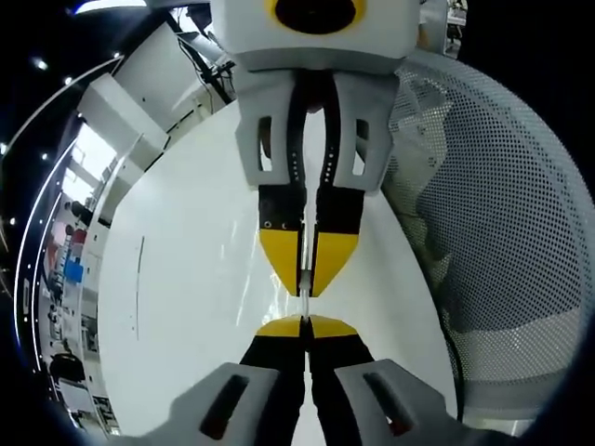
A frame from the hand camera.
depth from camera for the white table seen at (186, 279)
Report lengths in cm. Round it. 30 cm
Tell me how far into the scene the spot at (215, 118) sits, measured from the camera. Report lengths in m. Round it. 0.60 m
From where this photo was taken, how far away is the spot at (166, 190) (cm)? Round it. 50 cm
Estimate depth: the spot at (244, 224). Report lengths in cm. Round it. 30 cm
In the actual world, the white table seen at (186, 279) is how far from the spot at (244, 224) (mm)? 155 mm
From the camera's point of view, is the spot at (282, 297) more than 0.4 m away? no
